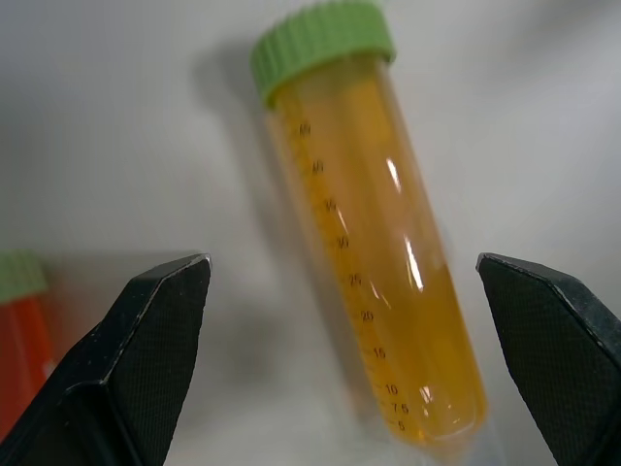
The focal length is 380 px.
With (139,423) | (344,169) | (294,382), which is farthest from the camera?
(294,382)

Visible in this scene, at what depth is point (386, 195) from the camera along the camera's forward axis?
0.299 ft

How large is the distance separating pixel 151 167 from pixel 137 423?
7.0cm

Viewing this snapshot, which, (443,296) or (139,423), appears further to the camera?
(443,296)

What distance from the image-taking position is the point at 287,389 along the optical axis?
0.113 metres

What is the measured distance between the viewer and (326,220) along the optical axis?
96 mm

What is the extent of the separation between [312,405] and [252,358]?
2.3 centimetres

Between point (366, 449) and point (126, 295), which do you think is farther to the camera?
point (366, 449)

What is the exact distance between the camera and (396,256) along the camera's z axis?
0.304 feet

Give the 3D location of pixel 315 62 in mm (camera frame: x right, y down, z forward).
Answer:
(1, -38, 84)

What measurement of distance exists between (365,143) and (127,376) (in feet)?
0.218

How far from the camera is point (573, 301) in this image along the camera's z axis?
68mm

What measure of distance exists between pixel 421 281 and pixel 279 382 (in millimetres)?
51

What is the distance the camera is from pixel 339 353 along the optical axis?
0.115 meters

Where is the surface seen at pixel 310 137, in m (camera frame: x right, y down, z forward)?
(0.000, -0.023, 0.091)

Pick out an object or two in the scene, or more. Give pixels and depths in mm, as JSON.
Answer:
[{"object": "red test tube", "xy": [20, 340], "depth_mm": 95}]

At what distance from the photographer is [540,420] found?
2.92 inches

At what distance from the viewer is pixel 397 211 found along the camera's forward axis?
92 mm
